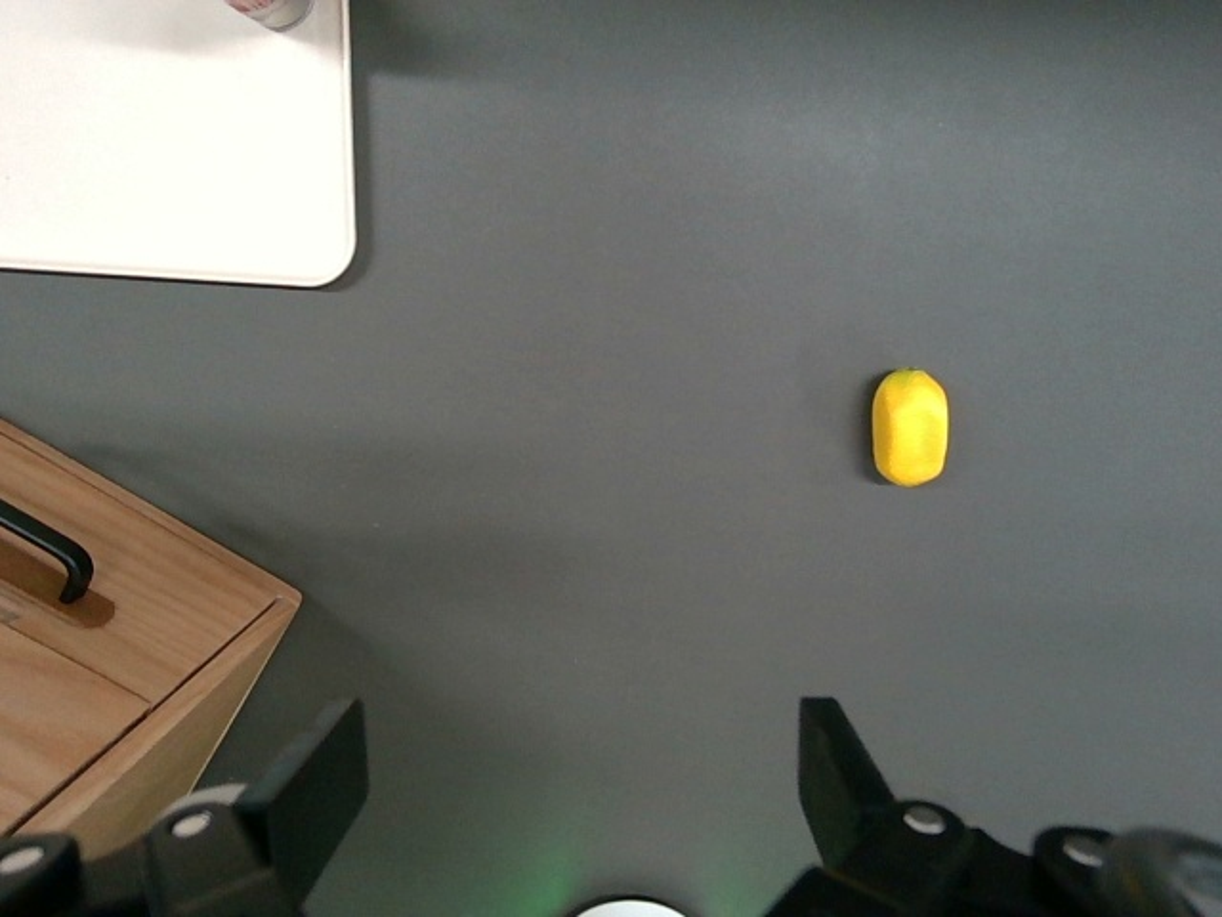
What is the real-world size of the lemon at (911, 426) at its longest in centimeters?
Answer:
8.1cm
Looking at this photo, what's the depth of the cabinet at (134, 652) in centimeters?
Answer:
43.5cm
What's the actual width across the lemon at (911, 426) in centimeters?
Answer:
5.1cm
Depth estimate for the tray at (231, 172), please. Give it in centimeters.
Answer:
49.4cm
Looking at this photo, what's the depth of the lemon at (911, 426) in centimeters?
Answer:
48.7cm
